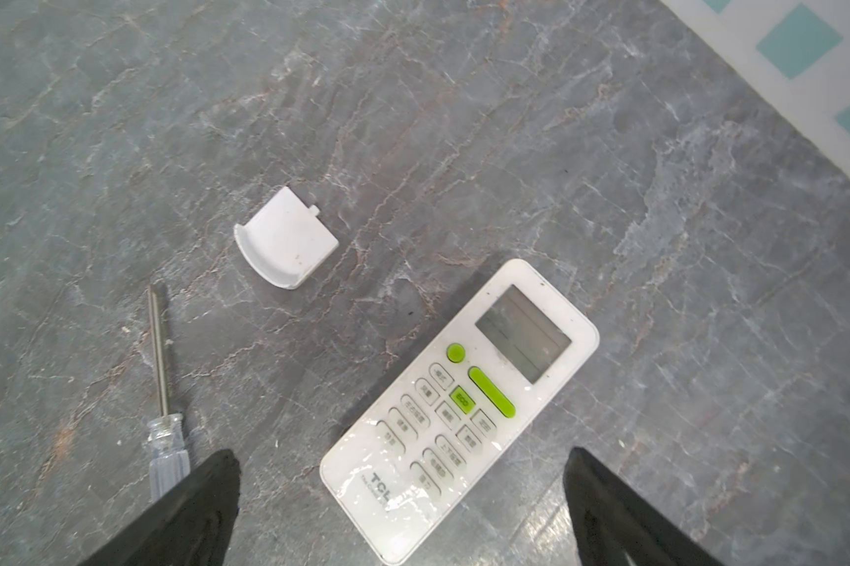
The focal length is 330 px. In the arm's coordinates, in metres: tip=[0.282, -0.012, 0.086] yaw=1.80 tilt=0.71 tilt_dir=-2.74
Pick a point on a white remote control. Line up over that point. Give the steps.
White remote control: pixel (484, 377)
Spot straight below the gripper: (417, 431)
Error right in the image ≈ 0.032 m
Error up in the image ≈ 0.022 m
Image right, in the arm's axes = (cos(yaw), sin(yaw)) = (cos(1.80), sin(1.80)) = (-0.227, 0.974)
Image up, in the arm's axes = (-sin(yaw), cos(yaw)) = (-0.974, -0.227)
Move = error right × image right + error up × image up = 0.032 × (-0.227, 0.974) + 0.022 × (-0.974, -0.227) = (-0.029, 0.026) m
New position = tip + move = (0.282, -0.012) + (-0.029, 0.026) = (0.253, 0.014) m
Distance to move = √((-0.029)² + 0.026²) = 0.039 m
Lined up to begin with (within 0.02 m)? 0.039 ≥ 0.02, so no
